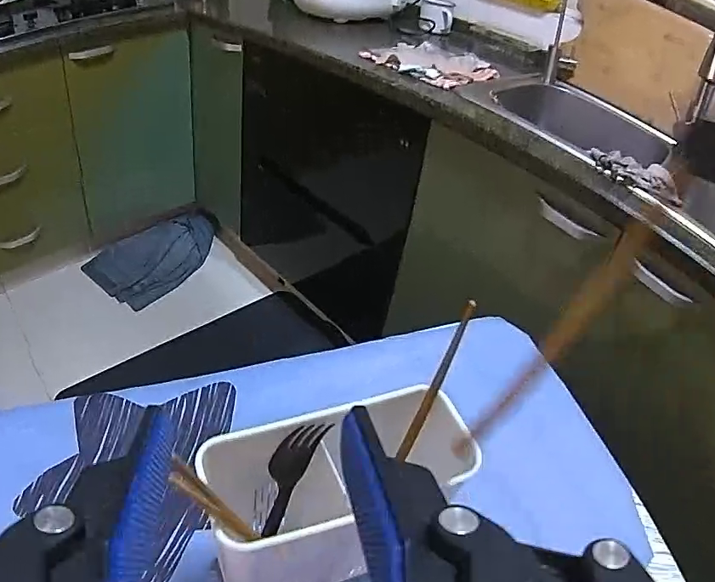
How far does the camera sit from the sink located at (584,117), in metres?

0.978 metres.

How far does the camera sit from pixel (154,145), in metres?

1.527 metres.

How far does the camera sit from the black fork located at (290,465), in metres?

0.289 metres.

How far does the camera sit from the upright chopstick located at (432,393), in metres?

0.297 metres.

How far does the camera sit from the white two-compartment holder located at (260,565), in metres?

0.237 metres.

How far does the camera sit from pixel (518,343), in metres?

0.573 metres.

